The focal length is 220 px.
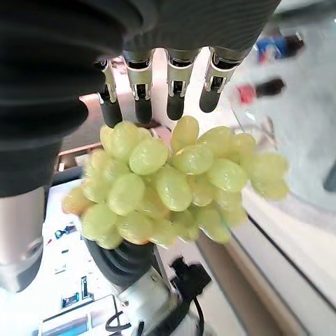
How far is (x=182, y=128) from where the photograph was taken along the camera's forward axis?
0.156 metres

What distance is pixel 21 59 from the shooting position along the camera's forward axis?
4.7cm

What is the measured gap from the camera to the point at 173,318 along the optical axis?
0.263 m

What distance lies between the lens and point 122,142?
12.3 cm

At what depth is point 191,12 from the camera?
70 millimetres

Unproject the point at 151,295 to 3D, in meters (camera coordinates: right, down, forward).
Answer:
(-0.021, 0.160, 0.269)

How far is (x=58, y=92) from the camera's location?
56mm

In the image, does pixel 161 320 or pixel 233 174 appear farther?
pixel 161 320

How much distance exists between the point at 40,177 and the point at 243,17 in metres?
0.087

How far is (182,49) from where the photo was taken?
96mm

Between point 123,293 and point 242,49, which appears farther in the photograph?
point 123,293

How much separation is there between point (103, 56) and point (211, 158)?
7.5cm

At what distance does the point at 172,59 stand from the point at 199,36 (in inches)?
1.86

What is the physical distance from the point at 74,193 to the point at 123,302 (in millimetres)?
193

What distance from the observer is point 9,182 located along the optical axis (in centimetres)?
6.6

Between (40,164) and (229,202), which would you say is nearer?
(40,164)

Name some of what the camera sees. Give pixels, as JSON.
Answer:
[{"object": "grapes", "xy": [173, 182]}]

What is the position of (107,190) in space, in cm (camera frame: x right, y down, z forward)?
(-3.5, 1.3, 12.6)
